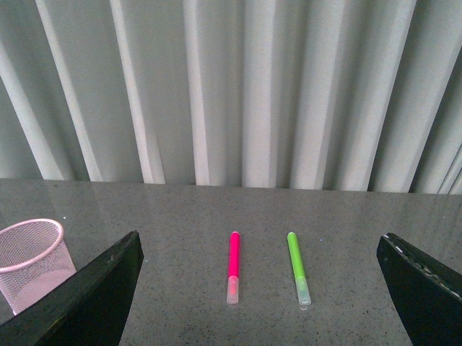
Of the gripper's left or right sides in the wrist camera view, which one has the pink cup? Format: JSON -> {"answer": "left"}
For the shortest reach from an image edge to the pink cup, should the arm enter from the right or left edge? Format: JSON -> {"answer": "left"}
